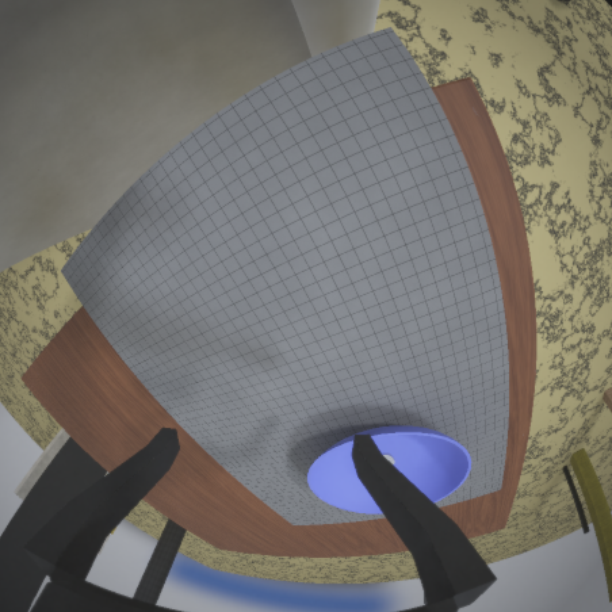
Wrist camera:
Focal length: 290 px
For this image, is point x=38, y=484 less than 400 millimetres away from the camera?
No
For this image, is the bowl near x=409, y=455 less than 360 millimetres away from the camera?
Yes
For this image, is point x=397, y=310 less than 400 millimetres away from the camera?
Yes
For this image, is point x=547, y=456 less than 600 millimetres away from the camera?
No
For this image, is point x=285, y=256 less than 400 millimetres away from the camera?
Yes
For this image, is point x=84, y=261 less than 510 millimetres away from the camera?
Yes
